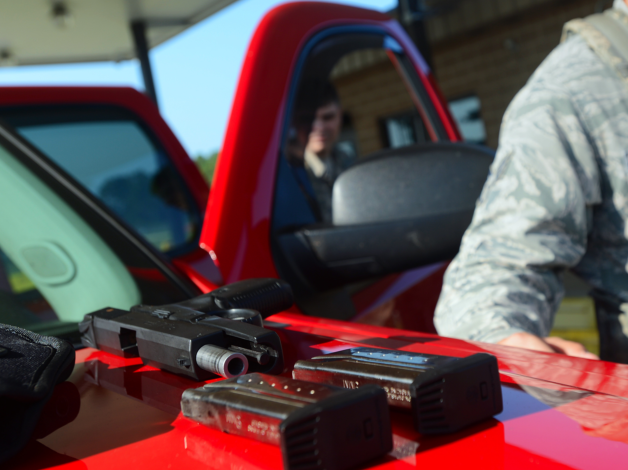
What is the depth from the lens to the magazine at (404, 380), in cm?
47.0
